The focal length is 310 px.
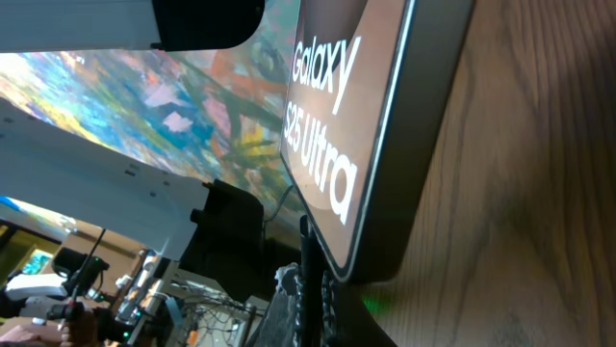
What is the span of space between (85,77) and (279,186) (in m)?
0.86

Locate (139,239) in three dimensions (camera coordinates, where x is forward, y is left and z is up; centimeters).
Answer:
(25.8, 13.8, -5.6)

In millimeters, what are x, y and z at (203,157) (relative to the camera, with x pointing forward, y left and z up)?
(1389, 452, 63)

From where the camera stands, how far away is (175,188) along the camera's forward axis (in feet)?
0.92

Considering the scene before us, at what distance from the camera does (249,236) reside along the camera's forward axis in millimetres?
296

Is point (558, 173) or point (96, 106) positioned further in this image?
point (96, 106)

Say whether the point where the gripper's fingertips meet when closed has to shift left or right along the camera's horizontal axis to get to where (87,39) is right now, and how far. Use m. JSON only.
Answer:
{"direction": "left", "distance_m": 0.123}

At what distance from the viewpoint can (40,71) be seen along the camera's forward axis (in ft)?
3.99

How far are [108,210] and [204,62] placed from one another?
78.0 cm

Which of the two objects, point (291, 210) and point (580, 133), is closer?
point (580, 133)

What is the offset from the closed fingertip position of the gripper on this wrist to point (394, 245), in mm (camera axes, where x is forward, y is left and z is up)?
(-50, -13, 24)

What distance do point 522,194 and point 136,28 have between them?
273 mm

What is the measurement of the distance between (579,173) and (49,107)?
6.057 feet

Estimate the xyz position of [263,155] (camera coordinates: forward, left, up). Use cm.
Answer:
(124.4, 16.6, 6.4)

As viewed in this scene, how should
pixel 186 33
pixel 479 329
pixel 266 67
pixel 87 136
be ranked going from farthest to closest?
pixel 87 136
pixel 266 67
pixel 479 329
pixel 186 33

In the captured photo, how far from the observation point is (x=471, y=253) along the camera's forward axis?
9.22 inches

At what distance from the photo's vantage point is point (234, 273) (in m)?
0.29

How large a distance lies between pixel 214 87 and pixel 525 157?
0.93 meters

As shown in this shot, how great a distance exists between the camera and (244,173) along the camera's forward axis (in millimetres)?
1396

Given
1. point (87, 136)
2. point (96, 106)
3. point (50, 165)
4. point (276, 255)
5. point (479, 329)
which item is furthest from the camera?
point (87, 136)

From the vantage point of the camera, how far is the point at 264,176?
4.499 feet

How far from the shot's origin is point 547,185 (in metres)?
0.21

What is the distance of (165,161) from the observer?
4.977 feet

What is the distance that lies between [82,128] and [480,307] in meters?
1.78

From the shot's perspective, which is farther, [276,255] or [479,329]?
[276,255]

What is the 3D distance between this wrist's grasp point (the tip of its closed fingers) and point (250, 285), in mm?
220

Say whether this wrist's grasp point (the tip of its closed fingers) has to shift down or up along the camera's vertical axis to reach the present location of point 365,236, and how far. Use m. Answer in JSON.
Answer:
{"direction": "up", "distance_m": 0.026}
